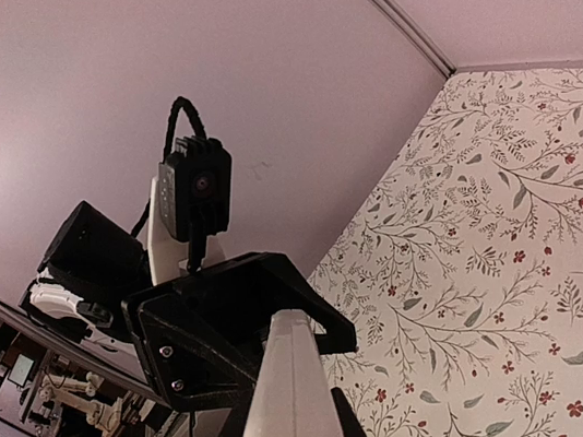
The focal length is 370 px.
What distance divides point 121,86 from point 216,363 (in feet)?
2.061

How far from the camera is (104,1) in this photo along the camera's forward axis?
56.2 centimetres

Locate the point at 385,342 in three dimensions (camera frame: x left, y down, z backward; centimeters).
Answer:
(-13.4, 17.6, -49.8)

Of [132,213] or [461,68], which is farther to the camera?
[461,68]

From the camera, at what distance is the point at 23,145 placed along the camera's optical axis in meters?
0.589

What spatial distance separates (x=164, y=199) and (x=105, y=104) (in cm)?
54.8

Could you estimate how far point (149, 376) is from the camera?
19.7cm

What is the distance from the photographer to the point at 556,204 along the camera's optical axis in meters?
0.379

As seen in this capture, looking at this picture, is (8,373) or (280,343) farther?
(8,373)

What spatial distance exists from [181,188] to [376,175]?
668mm

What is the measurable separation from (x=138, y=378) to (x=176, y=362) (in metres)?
0.735

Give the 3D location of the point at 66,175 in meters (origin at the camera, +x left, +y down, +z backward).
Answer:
(0.437, -0.082, -0.631)

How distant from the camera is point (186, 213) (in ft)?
0.645

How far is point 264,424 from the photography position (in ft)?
0.230

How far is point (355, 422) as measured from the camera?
2.99 inches

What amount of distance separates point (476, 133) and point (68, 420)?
4.299 metres

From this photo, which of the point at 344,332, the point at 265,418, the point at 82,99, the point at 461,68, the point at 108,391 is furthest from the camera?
the point at 108,391

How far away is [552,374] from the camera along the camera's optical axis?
282 millimetres

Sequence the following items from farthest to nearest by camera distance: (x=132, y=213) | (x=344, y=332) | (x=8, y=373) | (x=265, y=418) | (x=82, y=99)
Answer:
(x=8, y=373) → (x=132, y=213) → (x=82, y=99) → (x=344, y=332) → (x=265, y=418)

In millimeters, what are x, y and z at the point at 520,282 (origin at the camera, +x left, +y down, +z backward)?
(-265, 75, -373)

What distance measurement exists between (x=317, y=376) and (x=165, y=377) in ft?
0.419

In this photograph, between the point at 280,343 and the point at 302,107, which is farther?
the point at 302,107

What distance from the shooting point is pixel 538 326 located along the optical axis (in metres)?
0.325
